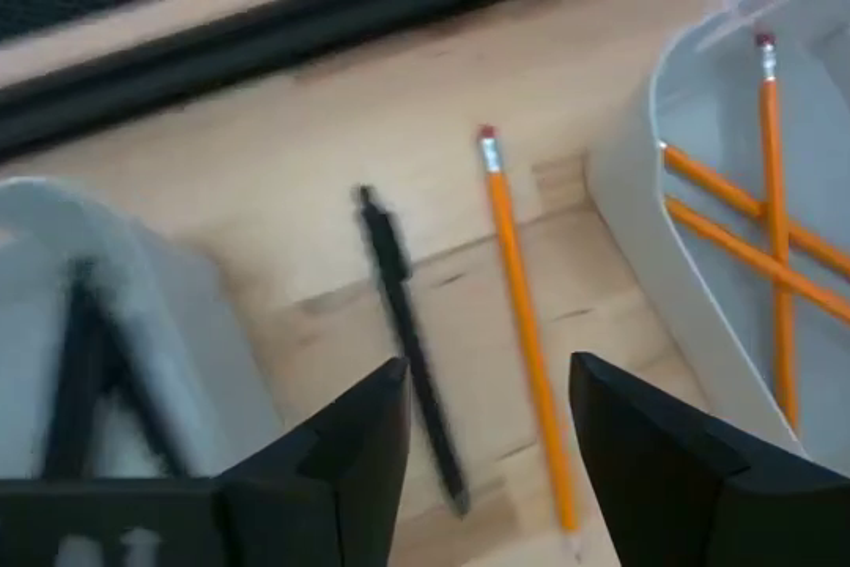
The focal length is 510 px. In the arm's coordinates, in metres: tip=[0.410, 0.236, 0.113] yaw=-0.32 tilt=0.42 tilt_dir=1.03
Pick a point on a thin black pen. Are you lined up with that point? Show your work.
Thin black pen: pixel (410, 347)
Spot straight below the gripper: (441, 348)
Offset right in the picture ≈ -0.014 m
Offset up in the picture ≈ 0.001 m
Picture right, in the arm's axes = (cos(yaw), sin(yaw)) = (cos(-0.32), sin(-0.32)) = (0.949, -0.315)
Picture up, in the arm's axes = (-sin(yaw), cos(yaw)) = (0.315, 0.949)
Move = offset right × picture right + offset up × picture up = -0.014 × (0.949, -0.315) + 0.001 × (0.315, 0.949) = (-0.013, 0.005) m
Goal = tip + move = (0.410, 0.236) + (-0.013, 0.005) = (0.397, 0.241) m
Length of the move = √((-0.013)² + 0.005²) = 0.014 m
Lined up (within 0.02 m)? 0.014 < 0.02, so yes
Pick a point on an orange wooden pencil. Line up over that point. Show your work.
Orange wooden pencil: pixel (526, 322)
Spot straight below the gripper: (441, 348)
Offset right in the picture ≈ 0.036 m
Offset up in the picture ≈ 0.011 m
Picture right, in the arm's axes = (cos(yaw), sin(yaw)) = (cos(-0.32), sin(-0.32)) = (0.949, -0.315)
Picture up, in the arm's axes = (-sin(yaw), cos(yaw)) = (0.315, 0.949)
Move = offset right × picture right + offset up × picture up = 0.036 × (0.949, -0.315) + 0.011 × (0.315, 0.949) = (0.038, -0.001) m
Goal = tip + move = (0.410, 0.236) + (0.038, -0.001) = (0.448, 0.235) m
Length of the move = √(0.038² + (-0.001)²) = 0.038 m
Lined up already (within 0.02 m)? 0.038 ≥ 0.02, so no
